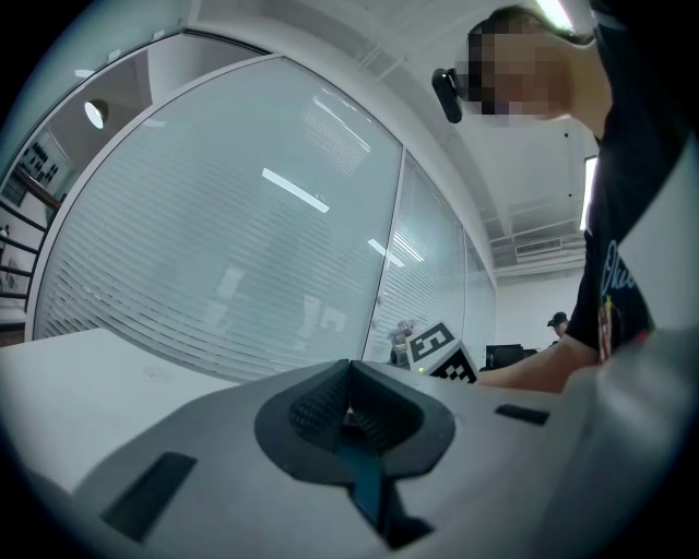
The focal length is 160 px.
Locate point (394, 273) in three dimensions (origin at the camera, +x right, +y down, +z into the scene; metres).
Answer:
(0.212, -0.028, 0.763)

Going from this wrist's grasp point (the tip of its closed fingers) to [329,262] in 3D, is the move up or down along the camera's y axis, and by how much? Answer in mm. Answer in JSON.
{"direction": "up", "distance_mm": 113}

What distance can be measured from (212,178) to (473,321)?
87.58 inches

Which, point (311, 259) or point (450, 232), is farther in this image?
point (450, 232)

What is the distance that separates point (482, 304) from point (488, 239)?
1976 millimetres

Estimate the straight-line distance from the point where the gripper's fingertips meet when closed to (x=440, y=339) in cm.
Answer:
11.6

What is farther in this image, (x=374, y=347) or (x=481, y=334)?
(x=481, y=334)

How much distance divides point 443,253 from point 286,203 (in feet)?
3.802

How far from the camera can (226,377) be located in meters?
0.339

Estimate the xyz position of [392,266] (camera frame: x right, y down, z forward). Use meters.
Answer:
(0.201, -0.059, 0.759)

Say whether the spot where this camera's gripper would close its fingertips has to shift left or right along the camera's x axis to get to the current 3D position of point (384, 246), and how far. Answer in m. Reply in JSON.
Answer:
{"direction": "right", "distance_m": 0.154}

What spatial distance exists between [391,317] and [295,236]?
1.701ft

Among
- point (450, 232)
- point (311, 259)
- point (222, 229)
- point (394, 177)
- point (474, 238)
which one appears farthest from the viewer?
point (474, 238)

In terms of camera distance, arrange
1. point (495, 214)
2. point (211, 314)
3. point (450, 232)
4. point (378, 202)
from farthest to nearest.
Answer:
point (495, 214)
point (450, 232)
point (378, 202)
point (211, 314)

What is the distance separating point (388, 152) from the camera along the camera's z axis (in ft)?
3.005

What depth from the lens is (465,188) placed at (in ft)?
7.473

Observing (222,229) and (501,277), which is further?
(501,277)

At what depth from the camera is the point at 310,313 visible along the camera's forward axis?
19.98 inches

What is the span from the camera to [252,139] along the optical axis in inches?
17.24

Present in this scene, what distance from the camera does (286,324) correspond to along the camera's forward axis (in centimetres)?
46.0

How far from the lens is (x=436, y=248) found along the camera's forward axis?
3.606 ft

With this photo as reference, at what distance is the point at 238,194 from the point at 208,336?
0.413m

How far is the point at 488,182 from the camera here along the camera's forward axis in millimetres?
1960

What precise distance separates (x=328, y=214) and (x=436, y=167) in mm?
1711

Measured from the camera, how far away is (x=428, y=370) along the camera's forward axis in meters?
0.140

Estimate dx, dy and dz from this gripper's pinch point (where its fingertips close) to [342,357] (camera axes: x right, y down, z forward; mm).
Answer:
(-35, 223, 440)

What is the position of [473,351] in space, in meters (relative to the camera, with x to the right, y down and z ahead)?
(1.346, 0.782, 1.469)
